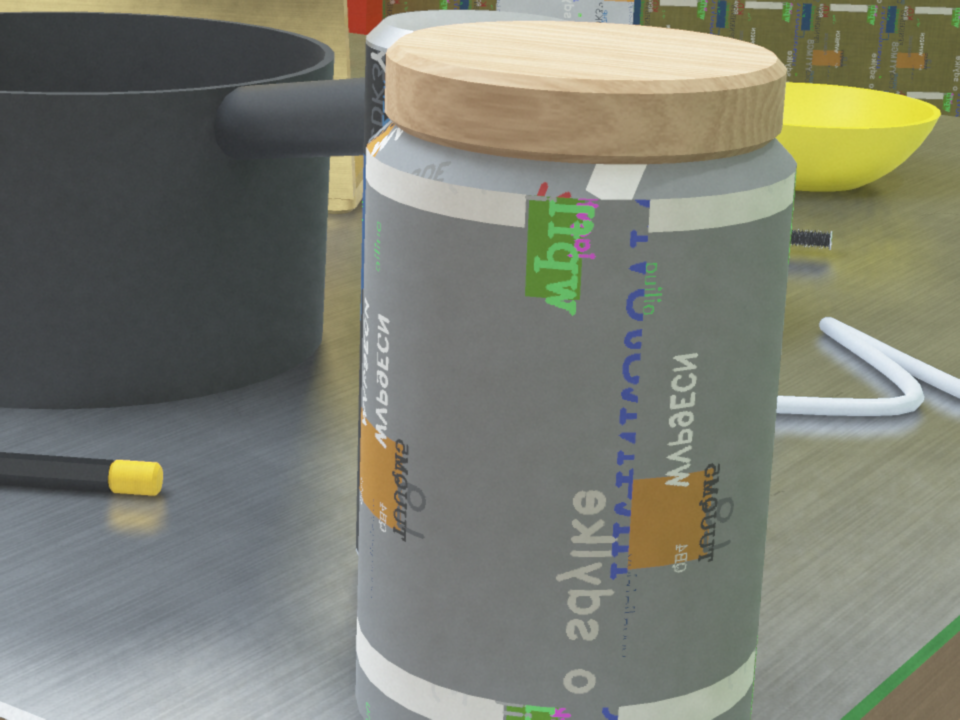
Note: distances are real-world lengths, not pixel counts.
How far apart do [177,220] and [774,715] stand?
25.5 centimetres

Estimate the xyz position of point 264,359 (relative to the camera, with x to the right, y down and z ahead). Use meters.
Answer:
(-0.068, 0.000, 0.646)

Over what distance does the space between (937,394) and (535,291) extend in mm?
326

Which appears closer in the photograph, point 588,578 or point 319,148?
point 588,578

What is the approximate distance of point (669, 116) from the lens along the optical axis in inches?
14.16

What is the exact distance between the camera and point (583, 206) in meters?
0.359

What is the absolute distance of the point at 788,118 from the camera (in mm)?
1012

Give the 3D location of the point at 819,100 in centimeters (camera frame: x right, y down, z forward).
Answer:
(16.7, -12.7, 101.3)

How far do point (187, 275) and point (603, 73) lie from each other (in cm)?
27.5

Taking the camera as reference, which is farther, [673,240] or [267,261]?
[267,261]

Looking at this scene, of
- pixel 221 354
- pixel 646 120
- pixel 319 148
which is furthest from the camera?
pixel 221 354

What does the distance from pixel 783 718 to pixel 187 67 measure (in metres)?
0.393

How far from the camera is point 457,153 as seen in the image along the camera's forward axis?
0.369 meters

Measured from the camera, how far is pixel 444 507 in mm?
383

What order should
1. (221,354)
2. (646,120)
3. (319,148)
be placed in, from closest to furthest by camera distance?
1. (646,120)
2. (319,148)
3. (221,354)

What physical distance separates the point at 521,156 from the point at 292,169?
0.283 m

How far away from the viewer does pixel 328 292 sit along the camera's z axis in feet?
2.460

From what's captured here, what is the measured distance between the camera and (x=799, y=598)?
0.500 meters

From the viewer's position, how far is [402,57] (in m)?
0.379

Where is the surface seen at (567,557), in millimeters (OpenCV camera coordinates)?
(16, 36, 378)

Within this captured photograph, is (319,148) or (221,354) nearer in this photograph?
(319,148)

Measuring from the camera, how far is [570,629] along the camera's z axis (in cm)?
38.3
